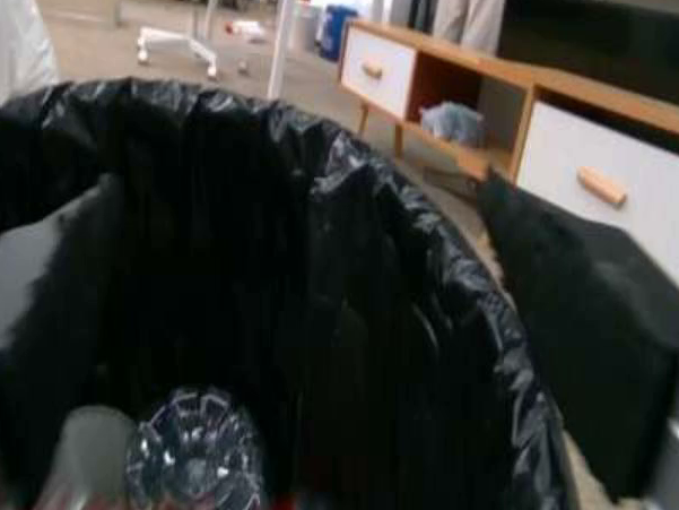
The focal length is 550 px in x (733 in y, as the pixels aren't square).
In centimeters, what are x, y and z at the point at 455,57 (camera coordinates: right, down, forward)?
(34.5, -45.1, 170.7)

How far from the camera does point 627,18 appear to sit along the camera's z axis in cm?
160.9

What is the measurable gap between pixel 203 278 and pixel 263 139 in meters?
0.053

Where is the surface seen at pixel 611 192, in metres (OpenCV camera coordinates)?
(0.587, -0.105, 1.291)

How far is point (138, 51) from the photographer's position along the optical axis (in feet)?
9.146

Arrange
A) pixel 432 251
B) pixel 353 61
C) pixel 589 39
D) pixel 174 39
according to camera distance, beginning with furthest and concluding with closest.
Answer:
pixel 174 39 > pixel 353 61 > pixel 589 39 > pixel 432 251

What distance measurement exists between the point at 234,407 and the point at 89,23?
366.6 centimetres

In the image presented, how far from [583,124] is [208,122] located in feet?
4.365

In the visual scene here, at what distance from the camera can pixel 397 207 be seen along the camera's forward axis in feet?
0.548

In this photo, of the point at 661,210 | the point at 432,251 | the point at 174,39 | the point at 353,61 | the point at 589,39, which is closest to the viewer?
the point at 432,251

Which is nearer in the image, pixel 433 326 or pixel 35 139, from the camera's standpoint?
pixel 433 326

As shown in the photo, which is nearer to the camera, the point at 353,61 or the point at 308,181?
the point at 308,181

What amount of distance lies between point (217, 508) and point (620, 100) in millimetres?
1400

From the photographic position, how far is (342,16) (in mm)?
4004

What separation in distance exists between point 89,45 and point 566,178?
7.701 ft

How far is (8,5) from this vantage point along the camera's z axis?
1.488 m

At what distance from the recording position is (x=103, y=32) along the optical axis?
10.345 feet

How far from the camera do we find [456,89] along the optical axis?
192.9cm

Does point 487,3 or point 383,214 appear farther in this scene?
point 487,3

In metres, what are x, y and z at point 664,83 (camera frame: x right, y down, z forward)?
(0.831, -0.337, 1.532)

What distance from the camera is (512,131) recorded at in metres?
1.828

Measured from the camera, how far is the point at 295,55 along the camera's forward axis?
13.029 feet

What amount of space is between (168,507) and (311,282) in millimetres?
76
